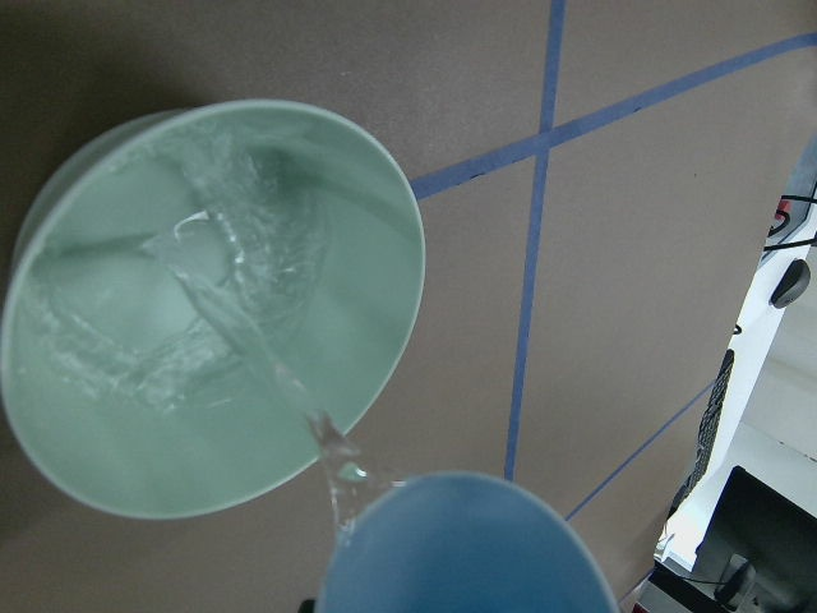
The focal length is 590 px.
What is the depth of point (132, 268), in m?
0.17
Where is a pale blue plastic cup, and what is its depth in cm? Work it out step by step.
Pixel: (455, 542)
Endpoints: (341, 542), (581, 542)
Span in pixels = 581 − 341 = 240 px
Real span ≈ 6.7 cm
Depth = focal length × real span ÷ span in pixels = 590 × 6.7 ÷ 240 = 16.5 cm
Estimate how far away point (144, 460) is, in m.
0.17
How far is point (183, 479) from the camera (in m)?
0.18
